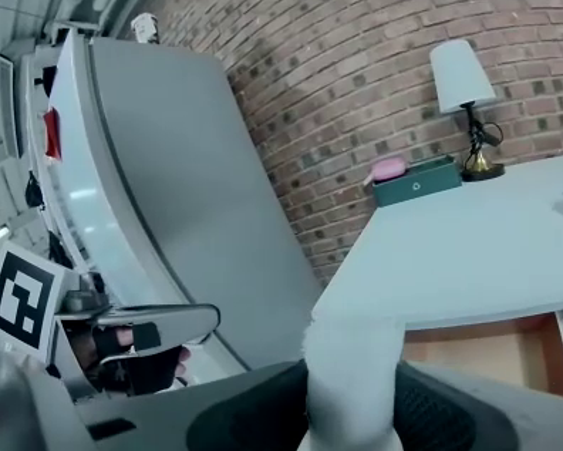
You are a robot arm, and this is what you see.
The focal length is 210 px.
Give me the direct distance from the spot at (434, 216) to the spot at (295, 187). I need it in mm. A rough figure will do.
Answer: approx. 631 millimeters
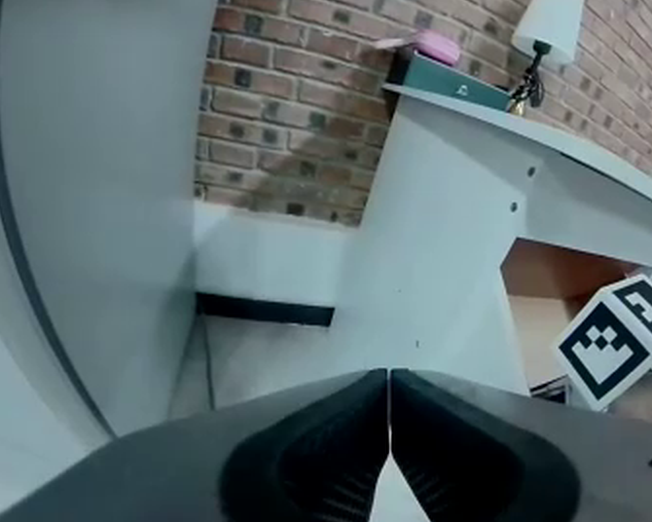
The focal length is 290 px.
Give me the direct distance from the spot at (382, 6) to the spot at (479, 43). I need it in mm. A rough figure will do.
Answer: approx. 272 millimeters
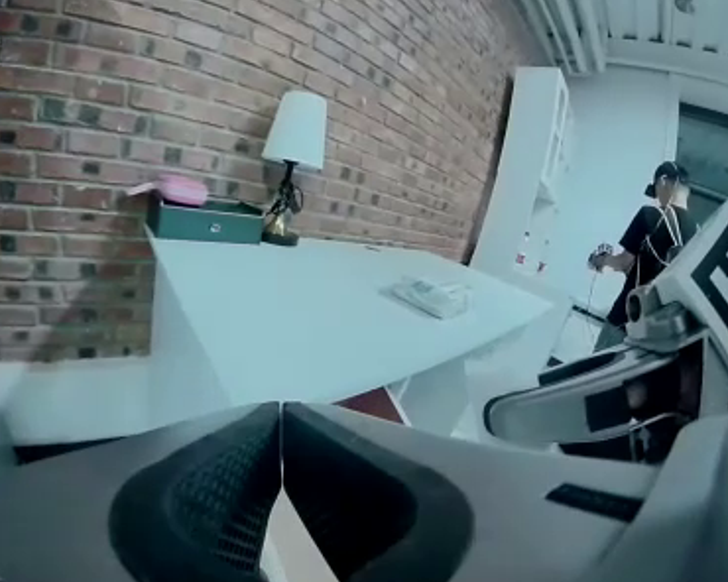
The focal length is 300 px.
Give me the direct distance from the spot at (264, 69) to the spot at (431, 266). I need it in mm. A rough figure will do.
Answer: approx. 858 millimeters
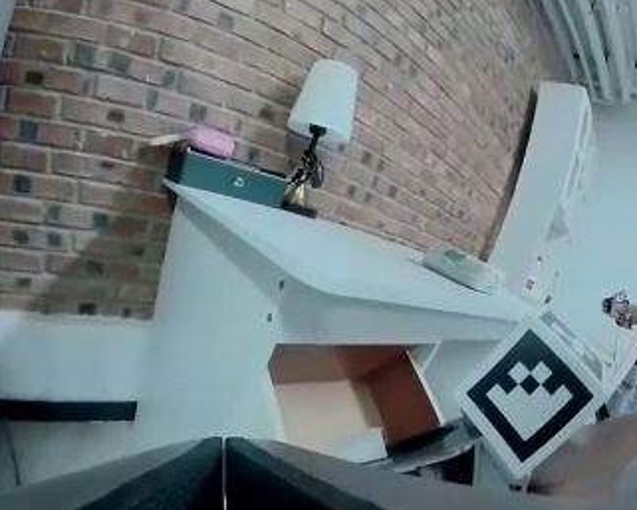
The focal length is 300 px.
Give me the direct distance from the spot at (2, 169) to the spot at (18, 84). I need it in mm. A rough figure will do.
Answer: approx. 193 millimeters
